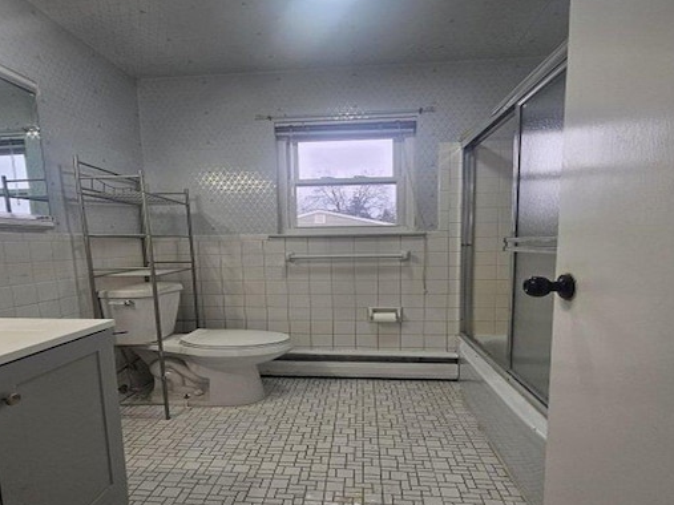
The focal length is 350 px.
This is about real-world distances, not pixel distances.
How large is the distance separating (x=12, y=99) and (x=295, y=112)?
1.45 metres

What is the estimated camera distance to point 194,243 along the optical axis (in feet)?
7.77

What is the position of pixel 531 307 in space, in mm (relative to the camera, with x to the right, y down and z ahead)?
(937, 268, 1826)

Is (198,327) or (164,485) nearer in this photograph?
(164,485)

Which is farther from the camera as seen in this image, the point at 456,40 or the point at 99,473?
the point at 456,40

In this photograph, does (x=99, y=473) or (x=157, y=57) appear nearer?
(x=99, y=473)

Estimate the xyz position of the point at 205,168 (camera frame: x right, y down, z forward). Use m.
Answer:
(-0.91, -0.58, 2.31)

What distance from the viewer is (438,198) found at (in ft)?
7.72

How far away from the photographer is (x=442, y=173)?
7.63 feet

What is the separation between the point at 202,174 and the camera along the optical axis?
232 cm

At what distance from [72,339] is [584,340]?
1.18 metres

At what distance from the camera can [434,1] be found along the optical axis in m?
1.66

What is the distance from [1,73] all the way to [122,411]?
1.72 meters

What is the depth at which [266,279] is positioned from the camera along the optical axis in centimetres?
238

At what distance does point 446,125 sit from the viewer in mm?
2305

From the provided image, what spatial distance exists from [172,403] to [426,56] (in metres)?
2.55

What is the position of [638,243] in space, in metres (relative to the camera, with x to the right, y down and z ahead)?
(0.41, -0.01, 0.52)

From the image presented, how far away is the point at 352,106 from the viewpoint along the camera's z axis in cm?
227

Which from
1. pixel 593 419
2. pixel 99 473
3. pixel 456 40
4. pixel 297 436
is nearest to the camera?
pixel 593 419

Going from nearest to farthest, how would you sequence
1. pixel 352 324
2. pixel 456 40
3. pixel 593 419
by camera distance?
pixel 593 419
pixel 456 40
pixel 352 324

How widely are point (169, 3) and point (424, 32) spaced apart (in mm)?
1289

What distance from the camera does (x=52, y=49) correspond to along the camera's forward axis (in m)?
1.57

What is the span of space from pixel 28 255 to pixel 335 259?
1.63m
